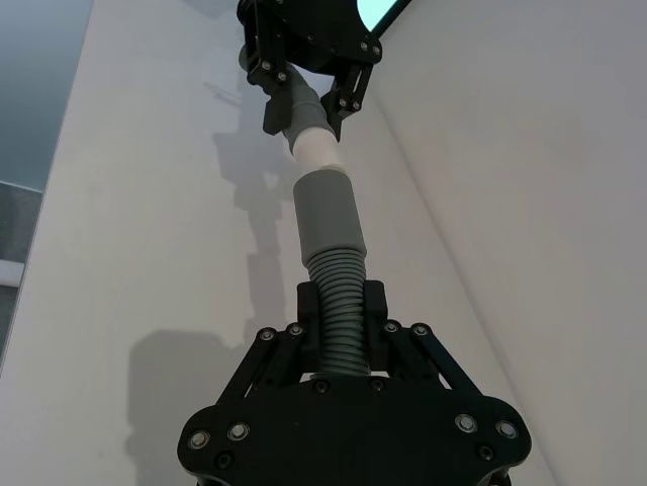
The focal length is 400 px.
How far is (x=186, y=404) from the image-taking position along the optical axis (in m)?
0.218

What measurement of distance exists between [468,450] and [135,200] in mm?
264

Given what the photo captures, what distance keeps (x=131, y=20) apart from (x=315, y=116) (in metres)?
0.311

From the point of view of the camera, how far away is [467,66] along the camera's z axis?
1.914 ft

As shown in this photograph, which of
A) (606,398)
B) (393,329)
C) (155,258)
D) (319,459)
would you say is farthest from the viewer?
(606,398)

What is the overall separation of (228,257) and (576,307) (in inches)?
14.52

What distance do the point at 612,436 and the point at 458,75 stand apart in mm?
496

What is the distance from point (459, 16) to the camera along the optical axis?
607 millimetres

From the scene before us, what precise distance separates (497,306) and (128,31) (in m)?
0.509

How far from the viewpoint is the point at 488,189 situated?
1.742ft

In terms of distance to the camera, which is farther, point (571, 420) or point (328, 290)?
point (571, 420)

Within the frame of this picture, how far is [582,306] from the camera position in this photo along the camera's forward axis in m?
0.418

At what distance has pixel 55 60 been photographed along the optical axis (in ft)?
2.409

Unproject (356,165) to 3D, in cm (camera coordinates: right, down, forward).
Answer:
(4.1, -10.2, 52.7)

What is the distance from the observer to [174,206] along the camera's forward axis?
29.8 cm

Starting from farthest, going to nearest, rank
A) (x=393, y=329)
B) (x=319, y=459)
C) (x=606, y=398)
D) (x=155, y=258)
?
1. (x=606, y=398)
2. (x=155, y=258)
3. (x=393, y=329)
4. (x=319, y=459)

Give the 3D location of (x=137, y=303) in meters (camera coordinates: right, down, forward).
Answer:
(-0.113, 0.036, 0.238)

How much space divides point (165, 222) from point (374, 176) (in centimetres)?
31.9

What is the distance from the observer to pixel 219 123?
1.273ft

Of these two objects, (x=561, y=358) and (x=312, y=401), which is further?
(x=561, y=358)

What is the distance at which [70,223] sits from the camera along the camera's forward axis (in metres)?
0.245

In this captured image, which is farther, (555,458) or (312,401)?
(555,458)

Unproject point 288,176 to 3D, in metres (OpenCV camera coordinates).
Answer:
(-0.037, -0.066, 0.399)
